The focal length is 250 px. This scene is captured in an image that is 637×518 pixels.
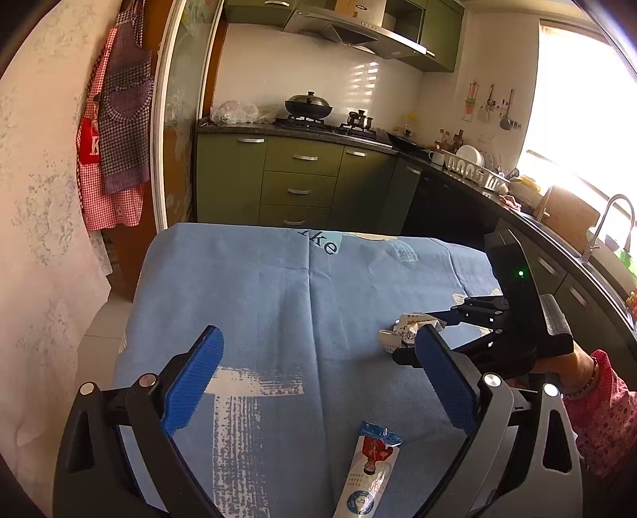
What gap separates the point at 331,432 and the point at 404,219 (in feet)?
4.854

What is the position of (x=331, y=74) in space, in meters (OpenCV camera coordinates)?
(0.121, -1.451, 1.477)

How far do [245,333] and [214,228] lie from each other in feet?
0.591

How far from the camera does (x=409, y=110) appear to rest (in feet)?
5.806

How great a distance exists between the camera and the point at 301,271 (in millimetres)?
318

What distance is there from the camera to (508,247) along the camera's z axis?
0.132m

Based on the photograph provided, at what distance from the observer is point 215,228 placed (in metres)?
0.336

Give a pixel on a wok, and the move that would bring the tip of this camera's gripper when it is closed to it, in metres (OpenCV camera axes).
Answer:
[309,106], offset (-0.041, -1.011, 1.176)

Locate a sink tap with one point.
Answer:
(598, 228)

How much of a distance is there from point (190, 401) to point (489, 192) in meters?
1.427

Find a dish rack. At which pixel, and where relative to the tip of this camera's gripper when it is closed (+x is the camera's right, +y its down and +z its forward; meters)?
(474, 171), offset (0.927, -0.564, 1.009)

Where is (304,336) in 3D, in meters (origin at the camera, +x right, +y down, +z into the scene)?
(-0.011, 0.075, 0.240)

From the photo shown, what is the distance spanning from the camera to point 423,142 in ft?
4.857

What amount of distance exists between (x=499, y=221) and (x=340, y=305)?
0.957 meters

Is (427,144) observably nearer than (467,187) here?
No

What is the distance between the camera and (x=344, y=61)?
142.3 centimetres

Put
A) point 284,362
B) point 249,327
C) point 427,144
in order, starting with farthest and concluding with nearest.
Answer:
point 427,144, point 249,327, point 284,362

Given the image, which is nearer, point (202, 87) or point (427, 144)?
point (202, 87)

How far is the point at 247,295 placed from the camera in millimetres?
267

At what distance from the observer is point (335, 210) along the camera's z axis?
5.284 ft
